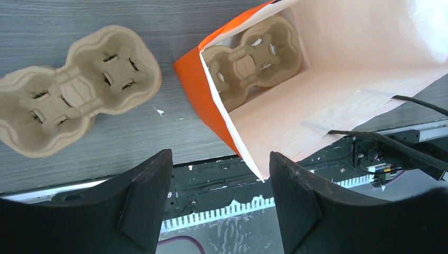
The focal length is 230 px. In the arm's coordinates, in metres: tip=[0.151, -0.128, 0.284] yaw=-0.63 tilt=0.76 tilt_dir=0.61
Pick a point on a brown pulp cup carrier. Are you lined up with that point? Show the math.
Brown pulp cup carrier: pixel (262, 63)
Spot straight below the gripper: (177, 114)
Error right in the picture ≈ 0.162 m
Error up in the picture ≈ 0.093 m
Picture right, in the arm's axes = (cos(yaw), sin(yaw)) = (cos(-0.63), sin(-0.63)) = (0.808, -0.589)
Picture up, in the arm's axes = (-sin(yaw), cos(yaw)) = (0.589, 0.808)
Move = error right · picture right + error up · picture up = 0.162 · (0.808, -0.589) + 0.093 · (0.589, 0.808) = (0.186, -0.020) m
Target = tip + move = (0.151, -0.128) + (0.186, -0.020) = (0.337, -0.148) m
Distance to move = √(0.186² + (-0.020)²) = 0.187 m
Lined up (within 0.02 m)? 0.187 ≥ 0.02, so no
